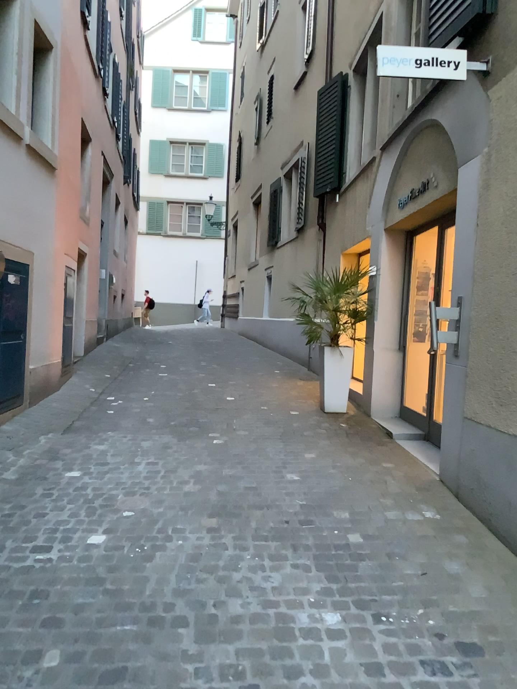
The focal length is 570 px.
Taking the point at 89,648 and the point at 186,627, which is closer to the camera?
the point at 89,648

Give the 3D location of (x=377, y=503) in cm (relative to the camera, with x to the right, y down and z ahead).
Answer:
(73, 101, 349)

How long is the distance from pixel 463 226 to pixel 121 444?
2.97 metres

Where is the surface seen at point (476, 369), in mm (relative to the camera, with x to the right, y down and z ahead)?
(1360, 197, 3559)

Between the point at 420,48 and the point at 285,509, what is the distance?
300 cm

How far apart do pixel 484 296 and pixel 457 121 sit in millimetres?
1442

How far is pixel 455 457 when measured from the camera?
372cm

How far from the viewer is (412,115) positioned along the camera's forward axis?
4625 mm

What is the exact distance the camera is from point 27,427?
4781mm

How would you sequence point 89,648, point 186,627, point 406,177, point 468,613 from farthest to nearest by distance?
point 406,177 > point 468,613 > point 186,627 > point 89,648

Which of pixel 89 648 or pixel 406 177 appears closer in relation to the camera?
pixel 89 648

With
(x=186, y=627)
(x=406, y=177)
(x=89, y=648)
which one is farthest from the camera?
(x=406, y=177)

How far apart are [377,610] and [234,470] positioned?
1.76 metres

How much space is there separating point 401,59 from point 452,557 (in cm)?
293

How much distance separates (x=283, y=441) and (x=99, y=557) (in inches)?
89.0

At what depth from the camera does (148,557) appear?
2.71m

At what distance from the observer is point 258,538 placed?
2963 millimetres

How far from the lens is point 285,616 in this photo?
228 cm

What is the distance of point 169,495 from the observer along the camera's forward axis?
11.4ft

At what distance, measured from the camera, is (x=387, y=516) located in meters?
3.29

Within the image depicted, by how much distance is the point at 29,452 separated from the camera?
420 centimetres

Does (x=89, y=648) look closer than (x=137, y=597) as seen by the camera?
Yes

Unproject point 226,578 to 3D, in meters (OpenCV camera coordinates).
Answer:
(-0.14, 1.08, 2.55)
